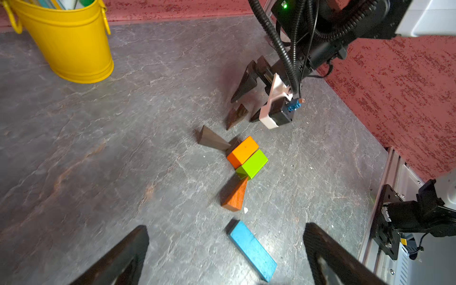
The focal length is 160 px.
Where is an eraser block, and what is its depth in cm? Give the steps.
Position in the image: (247, 244)
Opposite edges: (245, 257), (261, 245)
Span in pixels = √((261 − 245)² + (257 − 245)²) = 20 px
True span ≈ 3.2 cm
Distance = focal length × true span / span in pixels = 160 × 3.2 / 20 = 25.6 cm
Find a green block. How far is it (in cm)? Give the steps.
Position in the image: (247, 170)
Opposite edges: (240, 177), (264, 155)
Span in pixels = √((264 − 240)² + (177 − 155)²) = 33 px
True span ≈ 6.6 cm
Distance = focal length × true span / span in pixels = 160 × 6.6 / 33 = 32.0 cm
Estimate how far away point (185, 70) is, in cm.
38.3
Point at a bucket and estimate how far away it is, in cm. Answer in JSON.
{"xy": [67, 33], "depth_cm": 21.4}
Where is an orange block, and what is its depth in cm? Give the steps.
Position in the image: (247, 147)
Opposite edges: (231, 163), (254, 141)
Span in pixels = √((254 − 231)² + (163 − 141)²) = 32 px
True span ≈ 6.4 cm
Distance = focal length × true span / span in pixels = 160 × 6.4 / 32 = 32.0 cm
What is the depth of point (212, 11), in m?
0.544
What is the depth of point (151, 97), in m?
0.320
